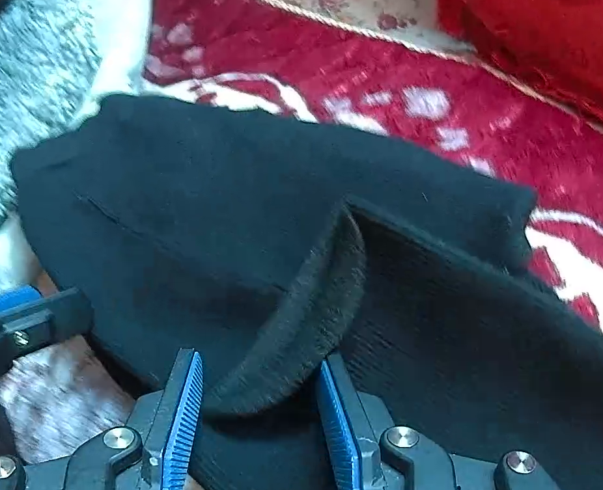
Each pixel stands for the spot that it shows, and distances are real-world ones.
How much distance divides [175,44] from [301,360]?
345 mm

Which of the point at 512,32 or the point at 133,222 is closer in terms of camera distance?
the point at 133,222

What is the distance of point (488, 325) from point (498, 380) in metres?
0.02

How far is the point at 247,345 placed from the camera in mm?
140

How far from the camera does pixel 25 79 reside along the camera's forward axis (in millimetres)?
268

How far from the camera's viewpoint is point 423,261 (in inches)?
4.72

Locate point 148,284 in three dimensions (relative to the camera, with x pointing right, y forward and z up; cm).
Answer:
(-6.8, 16.8, -1.7)

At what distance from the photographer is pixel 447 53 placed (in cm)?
32.8

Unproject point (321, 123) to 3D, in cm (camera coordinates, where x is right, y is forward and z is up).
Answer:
(1.0, 18.7, 5.8)

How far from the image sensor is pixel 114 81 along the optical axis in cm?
29.8

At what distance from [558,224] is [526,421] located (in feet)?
0.34

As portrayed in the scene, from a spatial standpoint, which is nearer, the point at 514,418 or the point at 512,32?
the point at 514,418

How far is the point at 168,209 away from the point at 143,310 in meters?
0.05

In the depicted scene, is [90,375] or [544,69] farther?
[544,69]

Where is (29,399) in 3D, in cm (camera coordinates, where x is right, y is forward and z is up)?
(-16.3, 19.0, -9.4)

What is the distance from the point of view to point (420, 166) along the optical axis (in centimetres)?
15.4

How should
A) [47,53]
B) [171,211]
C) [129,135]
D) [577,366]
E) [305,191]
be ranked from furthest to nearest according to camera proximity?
[47,53], [129,135], [171,211], [305,191], [577,366]

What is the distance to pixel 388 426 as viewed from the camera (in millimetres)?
84

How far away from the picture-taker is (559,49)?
0.755 feet

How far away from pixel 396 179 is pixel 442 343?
67 millimetres

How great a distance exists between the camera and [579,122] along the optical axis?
0.664 feet

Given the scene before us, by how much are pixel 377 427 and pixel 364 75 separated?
237mm

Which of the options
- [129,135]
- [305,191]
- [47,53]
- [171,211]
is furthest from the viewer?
[47,53]
